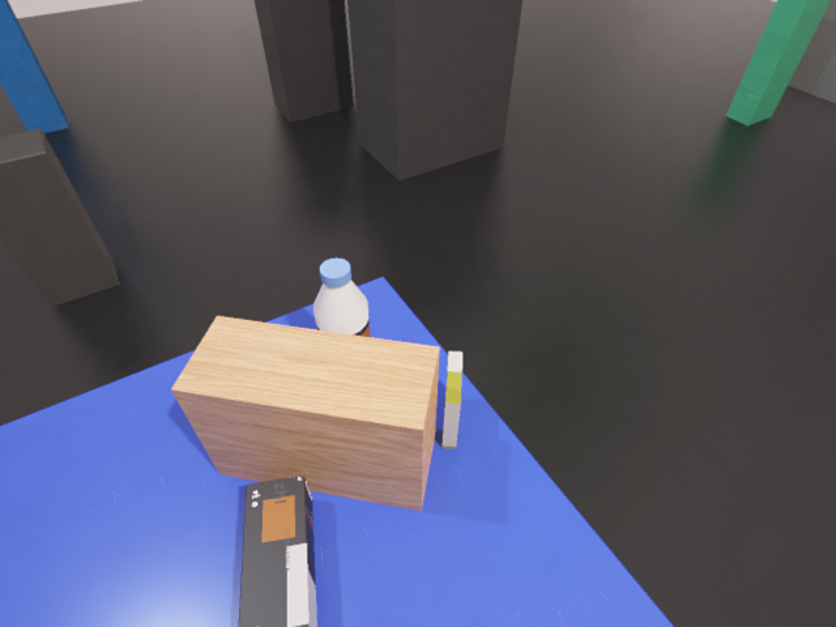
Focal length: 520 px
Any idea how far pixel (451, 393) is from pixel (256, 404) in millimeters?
187 millimetres

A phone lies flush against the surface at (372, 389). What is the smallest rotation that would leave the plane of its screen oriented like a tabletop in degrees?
0 deg

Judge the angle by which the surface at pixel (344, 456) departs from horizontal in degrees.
90 deg

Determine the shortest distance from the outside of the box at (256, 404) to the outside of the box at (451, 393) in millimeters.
9 millimetres

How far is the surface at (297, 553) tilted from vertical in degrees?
90 deg

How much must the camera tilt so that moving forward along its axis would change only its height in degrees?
44 deg

